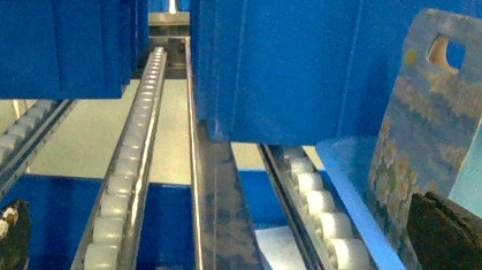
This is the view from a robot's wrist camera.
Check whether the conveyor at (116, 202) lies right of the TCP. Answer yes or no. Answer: no
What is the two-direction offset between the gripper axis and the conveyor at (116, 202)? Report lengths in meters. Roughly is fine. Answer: It's 0.07 m left and 0.20 m down.
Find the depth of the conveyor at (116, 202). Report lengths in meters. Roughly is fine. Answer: Looks like 0.40 m.
